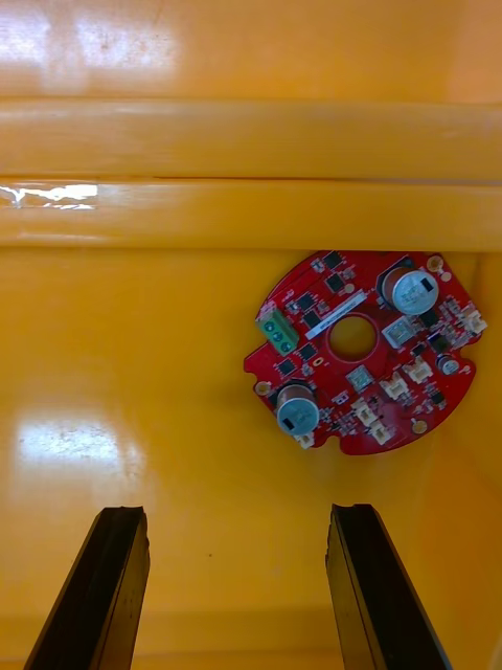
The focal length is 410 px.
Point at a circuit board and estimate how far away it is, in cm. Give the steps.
Location: (410, 375)
Edge pixels: (254, 350), (460, 355)
Apparent span = √((460 - 254)² + (355 - 350)²) = 206 px
Physical span ≈ 8.5 cm
Depth = focal length · physical span / apparent span = 410 · 8.5 / 206 = 16.9 cm
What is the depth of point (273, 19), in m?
0.130
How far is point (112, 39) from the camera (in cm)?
13.1
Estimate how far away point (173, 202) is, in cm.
8.9
